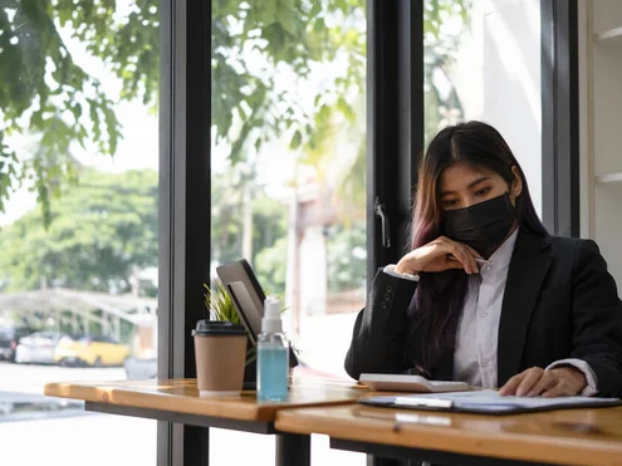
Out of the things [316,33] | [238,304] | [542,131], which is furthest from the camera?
[542,131]

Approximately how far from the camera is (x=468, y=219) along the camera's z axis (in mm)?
2051

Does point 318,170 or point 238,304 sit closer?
point 238,304

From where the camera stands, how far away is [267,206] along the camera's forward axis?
2772 millimetres

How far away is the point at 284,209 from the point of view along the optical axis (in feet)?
9.81

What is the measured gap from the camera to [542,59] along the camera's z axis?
3438mm

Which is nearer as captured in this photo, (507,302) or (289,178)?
(507,302)

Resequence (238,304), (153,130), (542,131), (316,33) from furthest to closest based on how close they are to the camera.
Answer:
(542,131), (316,33), (153,130), (238,304)

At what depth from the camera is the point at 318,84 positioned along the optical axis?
2.80 metres

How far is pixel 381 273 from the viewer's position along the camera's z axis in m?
2.08

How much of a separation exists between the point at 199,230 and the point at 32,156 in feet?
1.45

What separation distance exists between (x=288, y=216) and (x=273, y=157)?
45 centimetres

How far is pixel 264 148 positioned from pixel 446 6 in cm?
98

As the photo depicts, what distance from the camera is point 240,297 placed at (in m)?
1.78

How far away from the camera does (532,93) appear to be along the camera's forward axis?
3.46 metres

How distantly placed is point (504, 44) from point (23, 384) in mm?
2229

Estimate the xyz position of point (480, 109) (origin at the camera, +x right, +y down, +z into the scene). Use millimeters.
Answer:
(630, -458, 3392)

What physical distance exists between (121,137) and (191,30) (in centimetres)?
33

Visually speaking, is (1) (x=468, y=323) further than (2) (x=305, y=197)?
No

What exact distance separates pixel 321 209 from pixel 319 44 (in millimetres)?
688

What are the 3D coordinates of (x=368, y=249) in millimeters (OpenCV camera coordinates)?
(175, 49, 2774)

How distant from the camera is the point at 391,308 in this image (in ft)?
6.73

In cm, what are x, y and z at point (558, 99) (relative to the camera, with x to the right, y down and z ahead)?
(90, -49, 333)
